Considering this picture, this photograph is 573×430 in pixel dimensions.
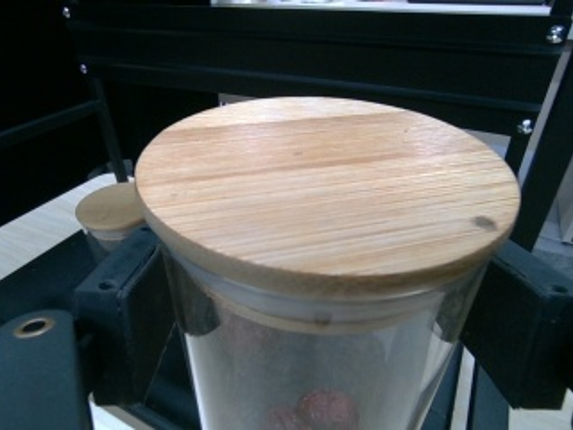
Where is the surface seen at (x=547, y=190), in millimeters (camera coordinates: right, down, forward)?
(92, -9, 140)

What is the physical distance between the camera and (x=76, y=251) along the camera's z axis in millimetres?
394

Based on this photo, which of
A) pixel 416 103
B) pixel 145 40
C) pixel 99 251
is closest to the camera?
pixel 416 103

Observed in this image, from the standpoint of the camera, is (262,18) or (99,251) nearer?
(262,18)

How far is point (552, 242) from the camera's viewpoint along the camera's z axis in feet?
4.746

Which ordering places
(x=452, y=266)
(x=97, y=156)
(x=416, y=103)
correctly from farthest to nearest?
(x=97, y=156) → (x=416, y=103) → (x=452, y=266)

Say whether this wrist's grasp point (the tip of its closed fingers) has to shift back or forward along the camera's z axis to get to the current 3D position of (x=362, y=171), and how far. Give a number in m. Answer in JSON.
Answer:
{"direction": "back", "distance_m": 0.054}

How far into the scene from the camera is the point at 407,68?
249mm

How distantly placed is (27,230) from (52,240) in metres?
0.045

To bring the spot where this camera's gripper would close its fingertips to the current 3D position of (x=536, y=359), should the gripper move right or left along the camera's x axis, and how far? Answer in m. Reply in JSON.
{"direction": "right", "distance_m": 0.039}

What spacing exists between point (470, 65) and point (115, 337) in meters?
0.242

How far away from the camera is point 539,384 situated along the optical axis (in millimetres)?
71

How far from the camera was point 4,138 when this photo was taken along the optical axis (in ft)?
1.065

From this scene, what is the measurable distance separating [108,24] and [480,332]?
1.234ft

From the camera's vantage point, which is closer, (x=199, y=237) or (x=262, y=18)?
(x=199, y=237)

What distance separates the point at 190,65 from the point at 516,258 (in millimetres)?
306

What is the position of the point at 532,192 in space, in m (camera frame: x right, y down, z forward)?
(0.088, -0.008, 0.142)

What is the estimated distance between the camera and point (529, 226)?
0.147 metres

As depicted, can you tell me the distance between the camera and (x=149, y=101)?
1.451 meters

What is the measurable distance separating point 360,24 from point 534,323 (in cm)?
22.8

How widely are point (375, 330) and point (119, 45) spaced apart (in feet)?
1.233

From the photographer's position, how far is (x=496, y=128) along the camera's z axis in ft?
0.801

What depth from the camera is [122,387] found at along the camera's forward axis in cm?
6.9

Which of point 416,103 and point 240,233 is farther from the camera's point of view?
point 416,103

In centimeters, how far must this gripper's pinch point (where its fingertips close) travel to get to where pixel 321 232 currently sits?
6.5

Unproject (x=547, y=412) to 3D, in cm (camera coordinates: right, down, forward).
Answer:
(17.5, 13.3, 26.6)

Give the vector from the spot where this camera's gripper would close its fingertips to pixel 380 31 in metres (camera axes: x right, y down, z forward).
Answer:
(0.054, -0.122, 0.132)
